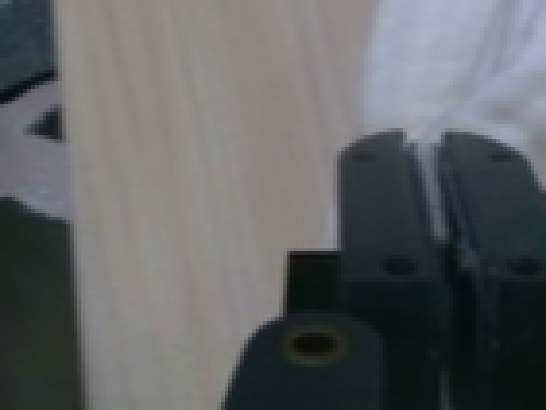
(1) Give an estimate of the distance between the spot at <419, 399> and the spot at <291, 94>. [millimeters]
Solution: roughly 107 millimetres
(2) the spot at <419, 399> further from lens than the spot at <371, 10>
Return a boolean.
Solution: False
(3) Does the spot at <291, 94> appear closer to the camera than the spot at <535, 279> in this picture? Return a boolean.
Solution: False
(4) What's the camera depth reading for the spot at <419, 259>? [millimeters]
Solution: The camera is 77 millimetres from the spot at <419, 259>.
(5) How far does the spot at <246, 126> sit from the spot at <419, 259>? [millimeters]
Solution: That's roughly 102 millimetres.
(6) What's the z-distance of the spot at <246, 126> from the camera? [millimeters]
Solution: Depth: 176 millimetres.
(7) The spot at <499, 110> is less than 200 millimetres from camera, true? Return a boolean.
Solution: True
